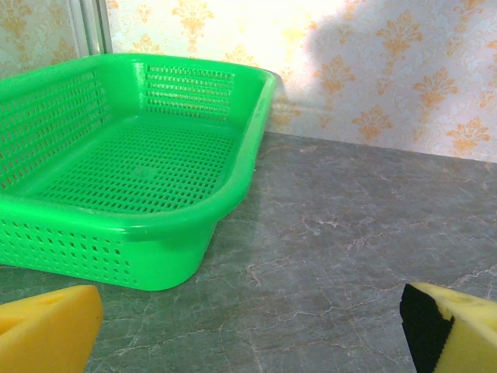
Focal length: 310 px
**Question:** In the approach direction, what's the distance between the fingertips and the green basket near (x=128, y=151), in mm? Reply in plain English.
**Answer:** For the fingertips to be even with the green basket, the arm must advance 304 mm.

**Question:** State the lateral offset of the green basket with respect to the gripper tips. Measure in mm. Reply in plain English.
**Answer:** Relative to the jaws, the side-to-side position of the green basket is 157 mm left.

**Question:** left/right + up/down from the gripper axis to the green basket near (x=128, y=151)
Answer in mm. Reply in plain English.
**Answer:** Aligning the claw with the green basket near (x=128, y=151) in the gripper frame takes 157 mm left and 58 mm down.

